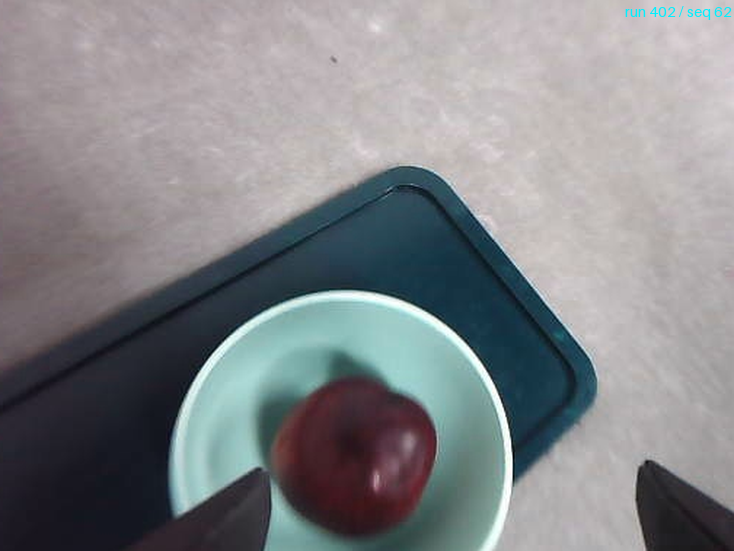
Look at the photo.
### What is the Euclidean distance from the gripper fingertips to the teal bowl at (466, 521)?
The teal bowl at (466, 521) lies roughly 5.6 inches from the fingertips.

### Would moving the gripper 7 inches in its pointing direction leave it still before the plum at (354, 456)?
No.

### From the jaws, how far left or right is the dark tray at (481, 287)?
The TCP must translate sideways to align with the dark tray at (481, 287), by 0.5 inches to the right.

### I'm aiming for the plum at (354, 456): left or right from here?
Horizontally, the plum at (354, 456) is offset from the gripper to the left.

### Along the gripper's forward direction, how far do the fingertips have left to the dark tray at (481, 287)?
The remaining forward travel before the fingers are even with the dark tray at (481, 287) is 8.9 inches.

